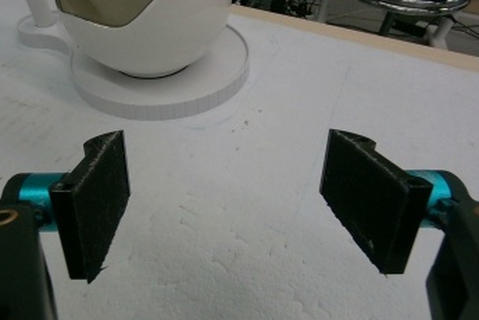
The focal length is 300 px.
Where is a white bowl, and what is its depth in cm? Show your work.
Location: (149, 48)
Edge pixels: (74, 38), (214, 38)
Size in pixels = 214 − 74 = 140 px
True size ≈ 10.4 cm
Depth = focal length × true size / size in pixels = 300 × 10.4 / 140 = 22.3 cm
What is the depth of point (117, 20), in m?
0.194
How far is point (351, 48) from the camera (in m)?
0.312
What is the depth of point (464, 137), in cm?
22.7
